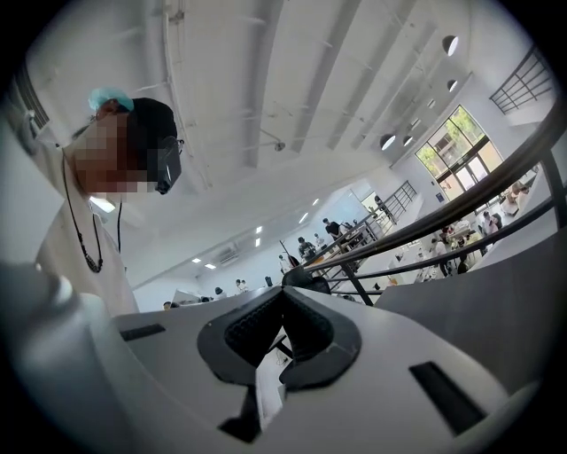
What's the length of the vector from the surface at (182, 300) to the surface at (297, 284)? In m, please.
roughly 0.882 m
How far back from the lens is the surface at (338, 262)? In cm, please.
Roughly 98.8 cm.
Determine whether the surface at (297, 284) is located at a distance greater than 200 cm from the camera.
no
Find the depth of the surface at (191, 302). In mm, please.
Maybe 225 mm.
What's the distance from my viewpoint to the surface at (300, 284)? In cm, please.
Looks like 97.6 cm.
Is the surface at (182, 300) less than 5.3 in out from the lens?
no
